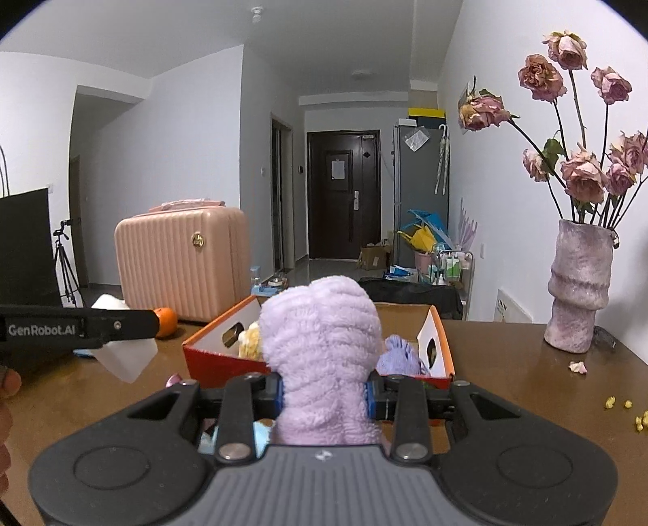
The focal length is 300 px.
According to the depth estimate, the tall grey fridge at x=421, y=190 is 2.760 m from the camera.
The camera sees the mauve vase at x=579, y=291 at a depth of 0.383 m.
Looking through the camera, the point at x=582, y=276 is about 0.373 m away.
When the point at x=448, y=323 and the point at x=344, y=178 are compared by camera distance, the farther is the point at x=344, y=178.
